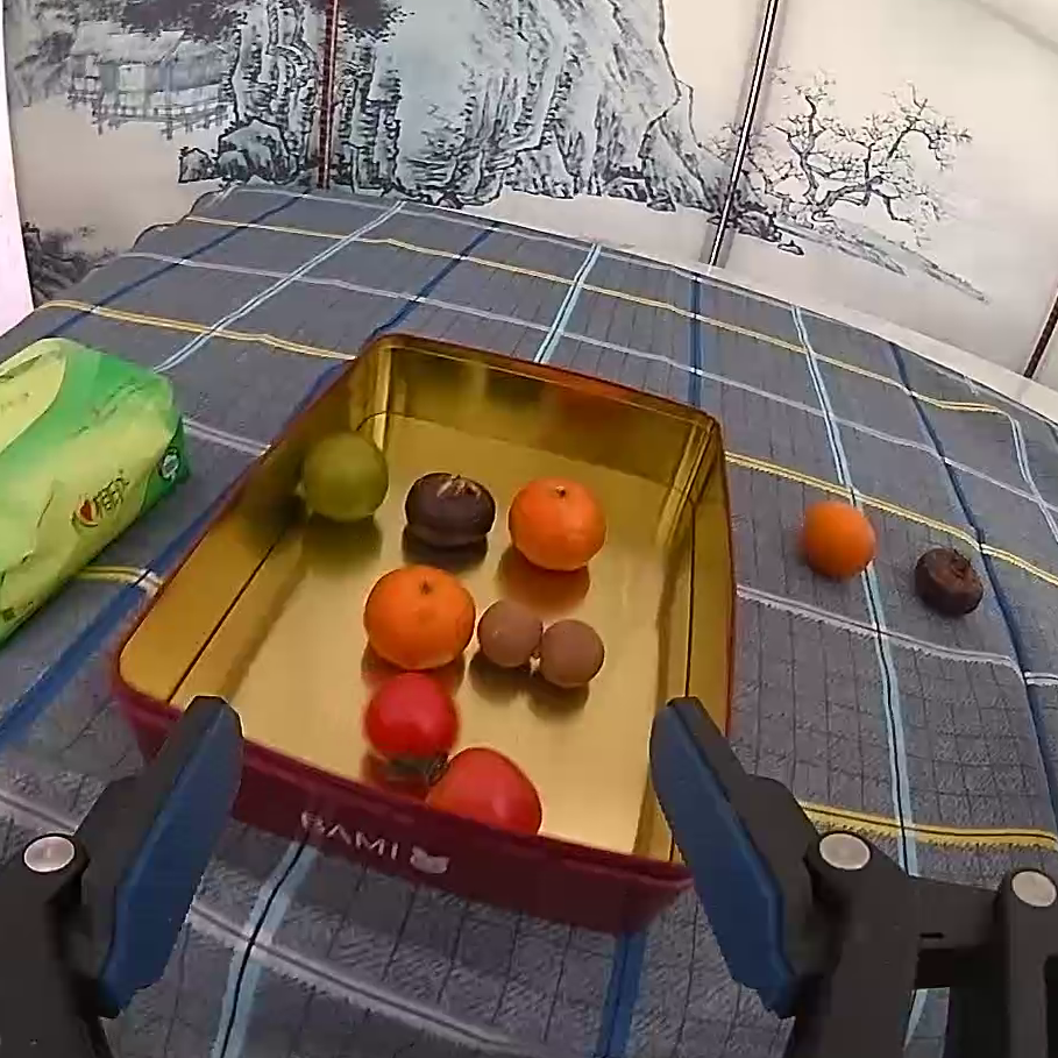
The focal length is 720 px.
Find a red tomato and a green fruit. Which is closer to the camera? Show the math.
Red tomato: pixel (487, 789), depth ≈ 19.2 cm
Green fruit: pixel (345, 469), depth ≈ 29.4 cm
Depths: 19.2 < 29.4
Closer: red tomato
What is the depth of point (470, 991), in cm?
16.9
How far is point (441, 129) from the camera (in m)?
0.754
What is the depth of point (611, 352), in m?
0.482
